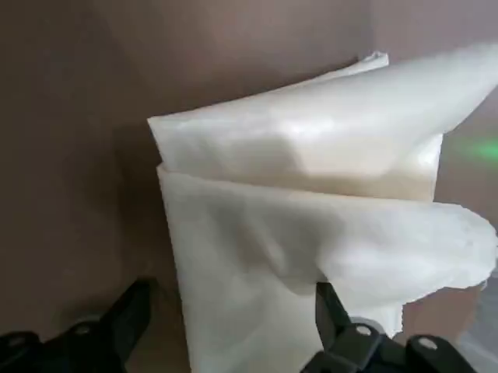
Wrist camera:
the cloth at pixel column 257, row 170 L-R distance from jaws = 1.2 centimeters right.
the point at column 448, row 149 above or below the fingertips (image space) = Above.
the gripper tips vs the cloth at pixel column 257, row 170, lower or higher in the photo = Lower.
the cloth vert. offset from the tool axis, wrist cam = 6.2 centimeters up.
